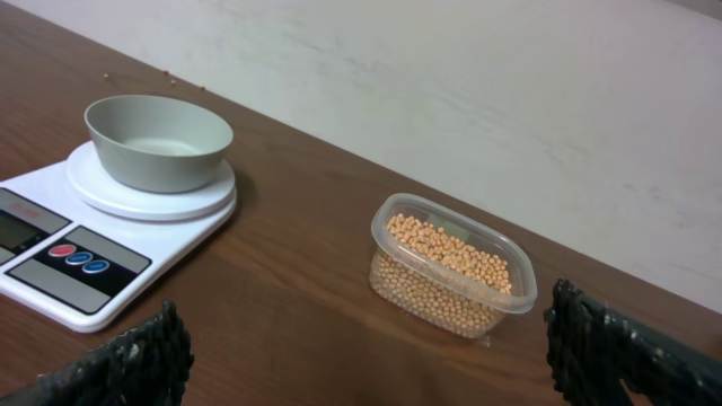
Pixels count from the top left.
Input: I'm aiming for the white scale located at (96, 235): left or right from here? Format: JSON
Output: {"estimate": "left"}
Input: I need the approach-axis distance from the fingertips to the bowl located at (161, 139). Report lengths in cm. Format: JSON
Output: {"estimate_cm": 29.6}
Input: Compute the depth of the white scale in camera coordinates. Report lengths in cm. Format: JSON
Output: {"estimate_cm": 27.8}
